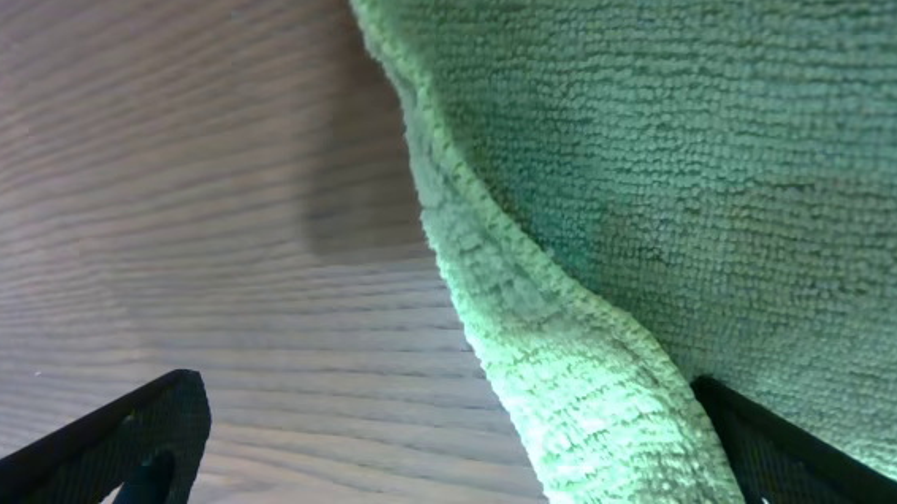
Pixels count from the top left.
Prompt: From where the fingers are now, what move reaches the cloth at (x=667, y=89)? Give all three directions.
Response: Right: 35mm, then up: 56mm, then forward: 6mm.

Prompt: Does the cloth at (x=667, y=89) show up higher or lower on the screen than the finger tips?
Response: Higher.

